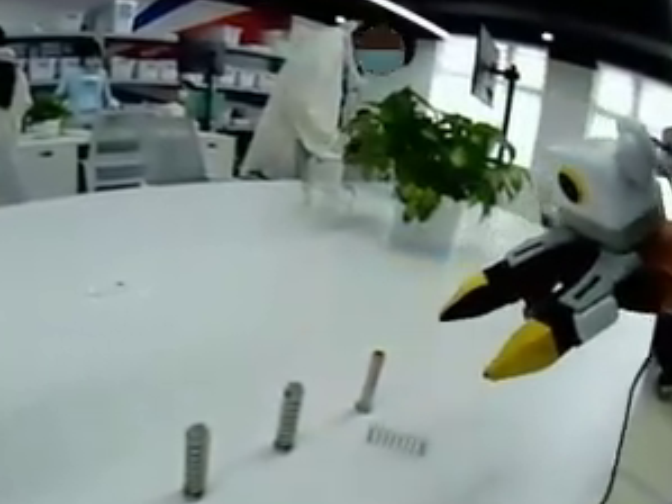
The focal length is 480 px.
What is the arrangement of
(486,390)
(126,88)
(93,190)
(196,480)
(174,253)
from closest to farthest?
(196,480), (486,390), (174,253), (93,190), (126,88)

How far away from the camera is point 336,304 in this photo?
63.3 centimetres

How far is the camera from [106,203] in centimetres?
101.1

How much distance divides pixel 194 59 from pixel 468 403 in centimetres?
430.8

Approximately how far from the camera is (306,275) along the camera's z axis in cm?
72.4

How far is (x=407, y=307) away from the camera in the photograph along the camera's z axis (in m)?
0.680

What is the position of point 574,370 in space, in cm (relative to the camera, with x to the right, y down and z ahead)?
(34.5, 14.2, 60.5)

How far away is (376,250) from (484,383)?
0.467 meters

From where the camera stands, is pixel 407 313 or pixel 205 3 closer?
pixel 407 313

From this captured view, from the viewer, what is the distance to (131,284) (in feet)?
1.919

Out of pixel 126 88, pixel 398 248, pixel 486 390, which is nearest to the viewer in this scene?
pixel 486 390

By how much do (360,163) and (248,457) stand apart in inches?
32.24

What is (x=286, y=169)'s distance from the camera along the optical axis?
1.727 meters

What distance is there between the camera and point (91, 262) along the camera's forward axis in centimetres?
64.3

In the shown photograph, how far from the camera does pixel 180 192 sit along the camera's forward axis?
120.0 cm

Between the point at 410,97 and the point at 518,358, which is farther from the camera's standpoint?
the point at 410,97

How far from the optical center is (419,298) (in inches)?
28.60

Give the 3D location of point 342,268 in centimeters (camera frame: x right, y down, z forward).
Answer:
(1.1, 2.7, 78.7)

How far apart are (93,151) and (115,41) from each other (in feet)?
10.202

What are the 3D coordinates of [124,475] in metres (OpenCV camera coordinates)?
(-0.143, 0.149, 0.274)

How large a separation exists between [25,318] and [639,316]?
4.099 ft

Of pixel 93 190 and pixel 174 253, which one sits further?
pixel 93 190

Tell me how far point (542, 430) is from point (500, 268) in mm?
210
